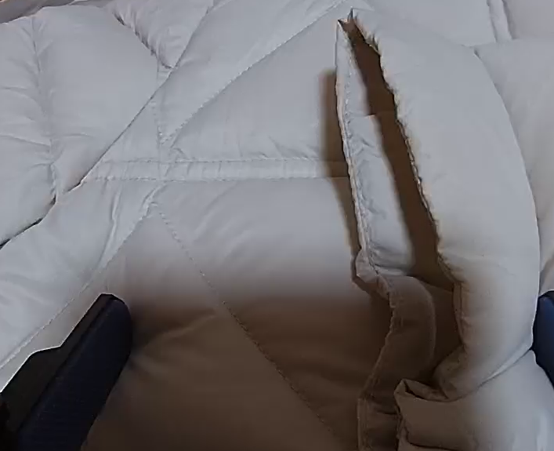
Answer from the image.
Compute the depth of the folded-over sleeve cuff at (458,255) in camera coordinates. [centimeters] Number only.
8.1
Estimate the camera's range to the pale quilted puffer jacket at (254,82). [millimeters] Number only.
136
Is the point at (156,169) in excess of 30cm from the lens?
no
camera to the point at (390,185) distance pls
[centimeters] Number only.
9.7
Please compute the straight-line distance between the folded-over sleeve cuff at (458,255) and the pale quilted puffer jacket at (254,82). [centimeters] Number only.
8.2
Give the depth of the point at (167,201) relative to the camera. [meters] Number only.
0.123
